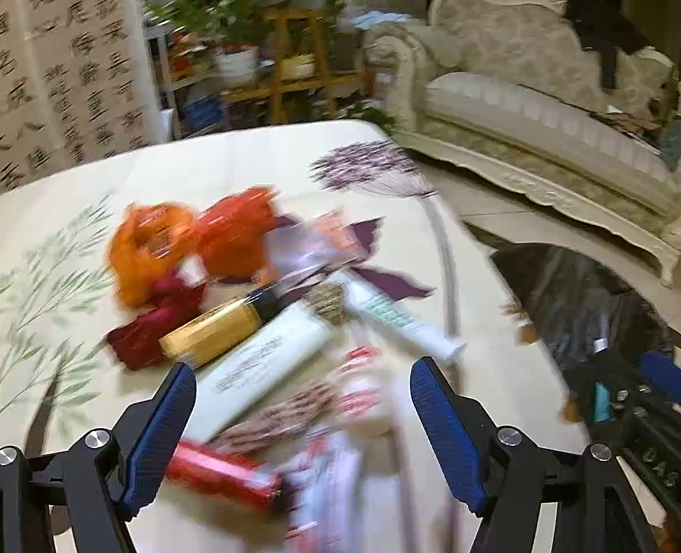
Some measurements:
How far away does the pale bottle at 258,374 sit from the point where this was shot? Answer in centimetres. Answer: 16.6 cm
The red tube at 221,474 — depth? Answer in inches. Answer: 4.6 in
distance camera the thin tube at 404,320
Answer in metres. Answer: 0.192 m
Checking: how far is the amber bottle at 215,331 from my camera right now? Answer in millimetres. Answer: 175 mm
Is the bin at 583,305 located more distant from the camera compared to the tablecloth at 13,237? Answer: Yes
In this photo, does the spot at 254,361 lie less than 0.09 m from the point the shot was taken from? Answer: No
